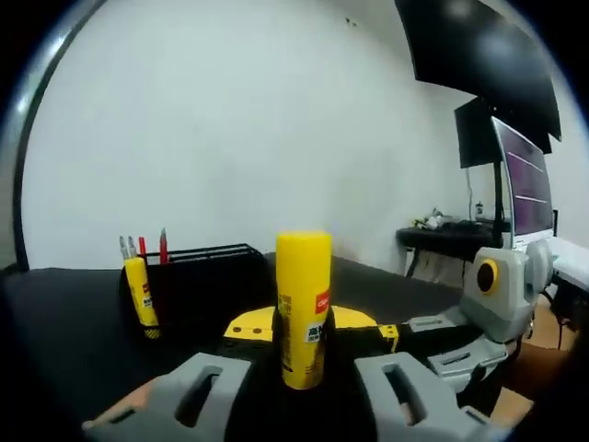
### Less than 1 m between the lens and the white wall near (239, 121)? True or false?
True.

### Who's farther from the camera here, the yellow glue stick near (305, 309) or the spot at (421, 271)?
The spot at (421, 271) is the more distant one.

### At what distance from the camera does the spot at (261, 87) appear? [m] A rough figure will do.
The spot at (261, 87) sits about 0.59 m away.

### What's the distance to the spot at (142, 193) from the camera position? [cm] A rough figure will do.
Maybe 43 cm.

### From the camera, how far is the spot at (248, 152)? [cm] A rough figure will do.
About 60 cm from the camera.

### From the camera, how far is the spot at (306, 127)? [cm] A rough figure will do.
Estimated at 70 cm.

